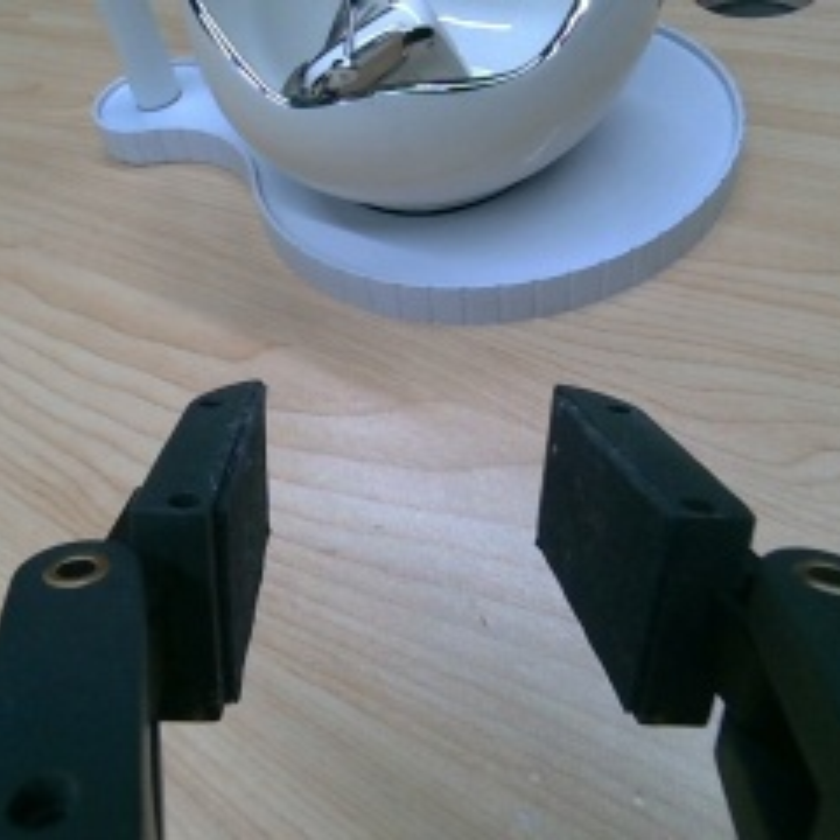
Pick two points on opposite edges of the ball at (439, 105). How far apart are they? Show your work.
Physical span ≈ 10.5 cm
Endpoints: (222, 105), (607, 105)
Apparent span = 607 - 222 = 385 px
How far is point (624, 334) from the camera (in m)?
0.218
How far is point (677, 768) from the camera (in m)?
0.151
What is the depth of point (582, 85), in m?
0.194
